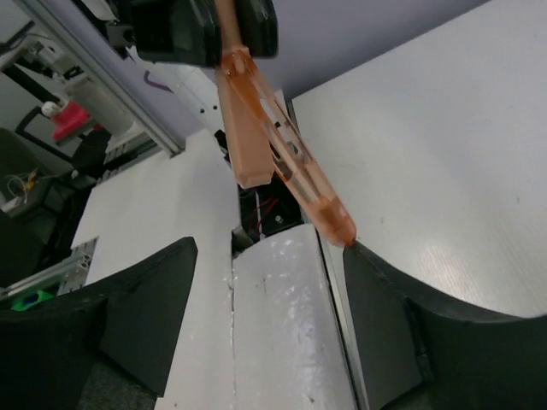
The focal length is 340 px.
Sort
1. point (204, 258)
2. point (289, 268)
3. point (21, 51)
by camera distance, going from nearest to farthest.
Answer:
point (289, 268)
point (204, 258)
point (21, 51)

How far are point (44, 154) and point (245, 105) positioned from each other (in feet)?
9.11

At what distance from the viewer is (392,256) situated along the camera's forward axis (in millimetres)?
426

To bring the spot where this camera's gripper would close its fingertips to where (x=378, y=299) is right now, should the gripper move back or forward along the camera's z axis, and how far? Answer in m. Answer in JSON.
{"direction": "back", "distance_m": 0.058}

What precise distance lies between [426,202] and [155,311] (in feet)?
1.38

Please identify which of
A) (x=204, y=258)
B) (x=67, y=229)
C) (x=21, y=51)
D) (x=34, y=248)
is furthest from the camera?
(x=67, y=229)

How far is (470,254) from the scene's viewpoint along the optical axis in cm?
38.4

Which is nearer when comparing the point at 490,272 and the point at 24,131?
the point at 490,272

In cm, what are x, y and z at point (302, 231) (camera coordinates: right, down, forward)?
(3.3, 4.4, 50.2)

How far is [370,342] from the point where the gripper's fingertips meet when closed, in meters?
0.06

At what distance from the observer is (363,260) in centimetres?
11.3

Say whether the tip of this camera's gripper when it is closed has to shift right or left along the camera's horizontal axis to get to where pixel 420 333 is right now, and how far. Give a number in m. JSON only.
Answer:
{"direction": "right", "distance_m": 0.033}

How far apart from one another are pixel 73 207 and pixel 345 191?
2.79 m

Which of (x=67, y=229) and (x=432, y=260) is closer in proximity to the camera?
(x=432, y=260)

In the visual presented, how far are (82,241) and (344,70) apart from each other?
73.4cm

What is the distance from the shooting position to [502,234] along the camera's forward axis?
14.97 inches

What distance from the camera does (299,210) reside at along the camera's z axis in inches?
21.06

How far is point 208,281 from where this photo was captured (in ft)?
1.78

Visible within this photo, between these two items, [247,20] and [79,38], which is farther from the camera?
[79,38]

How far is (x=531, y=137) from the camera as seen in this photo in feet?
1.42

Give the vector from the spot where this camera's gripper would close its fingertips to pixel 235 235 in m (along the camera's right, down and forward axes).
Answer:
(-0.072, 0.037, 0.426)

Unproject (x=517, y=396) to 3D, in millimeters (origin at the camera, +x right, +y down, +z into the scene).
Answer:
(31, 25, 43)

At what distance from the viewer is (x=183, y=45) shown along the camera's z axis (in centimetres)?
12.7

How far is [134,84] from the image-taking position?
0.72m

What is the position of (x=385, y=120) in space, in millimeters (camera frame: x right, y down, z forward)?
(179, -142, 576)

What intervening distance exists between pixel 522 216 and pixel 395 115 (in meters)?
0.26

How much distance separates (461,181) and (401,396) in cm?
43.0
